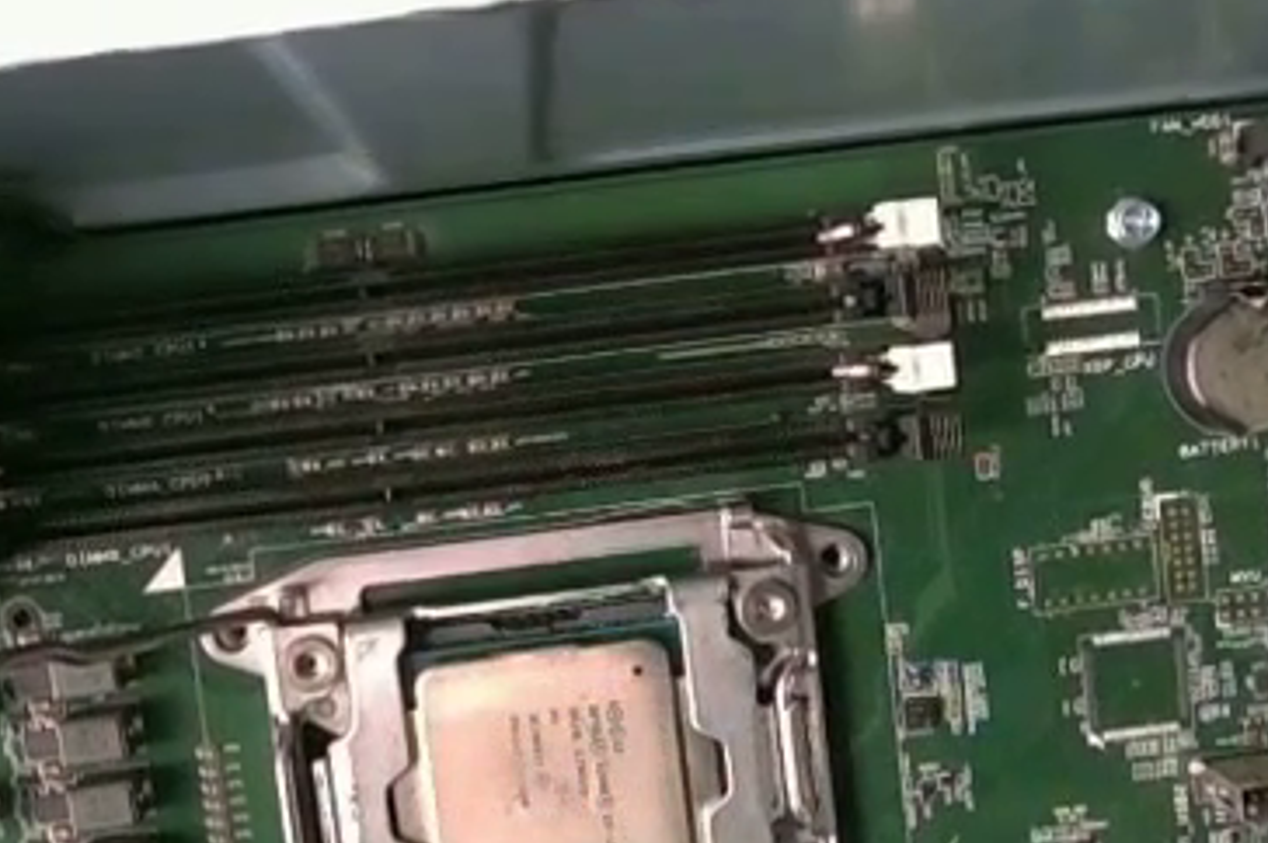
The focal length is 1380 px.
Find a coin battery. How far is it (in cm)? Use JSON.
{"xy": [1248, 360], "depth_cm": 20.9}
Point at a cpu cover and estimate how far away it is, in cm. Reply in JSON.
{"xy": [364, 771], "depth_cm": 20.6}
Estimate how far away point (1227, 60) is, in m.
0.180
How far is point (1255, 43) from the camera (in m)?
0.172
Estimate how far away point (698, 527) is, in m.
0.212
